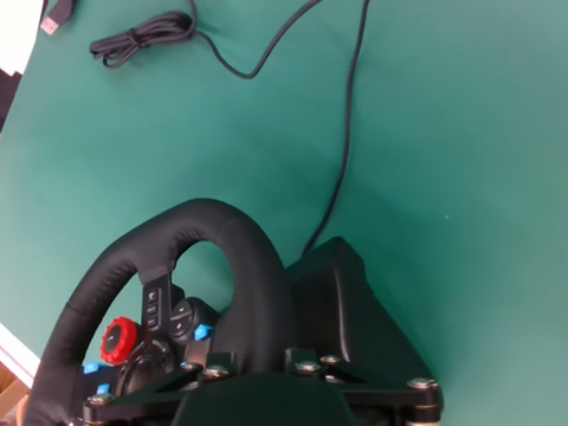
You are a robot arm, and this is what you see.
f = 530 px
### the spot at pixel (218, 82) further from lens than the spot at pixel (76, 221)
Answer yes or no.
no

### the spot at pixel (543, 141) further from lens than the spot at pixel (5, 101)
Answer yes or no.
no

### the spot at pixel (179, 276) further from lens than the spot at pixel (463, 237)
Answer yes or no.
yes

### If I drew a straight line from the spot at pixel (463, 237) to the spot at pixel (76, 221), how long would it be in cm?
They're about 38.6 cm apart.

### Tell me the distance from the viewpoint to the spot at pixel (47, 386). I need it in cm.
It's about 41.5 cm away.

